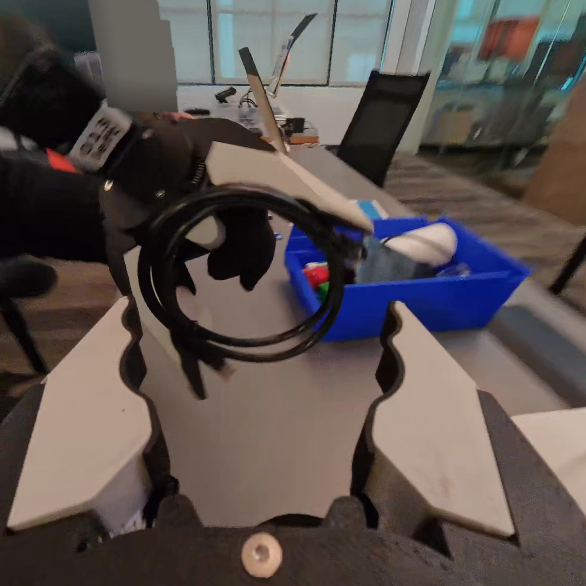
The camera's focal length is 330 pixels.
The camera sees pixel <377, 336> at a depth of 498 millimetres.
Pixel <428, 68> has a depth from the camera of 4752 millimetres.
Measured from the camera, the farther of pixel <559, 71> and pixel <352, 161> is pixel <559, 71>.
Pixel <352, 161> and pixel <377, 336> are 1444 millimetres apart.
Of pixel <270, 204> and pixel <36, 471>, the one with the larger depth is pixel <270, 204>.
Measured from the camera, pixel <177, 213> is 139 millimetres away.
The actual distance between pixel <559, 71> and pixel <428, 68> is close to 1440 millimetres.
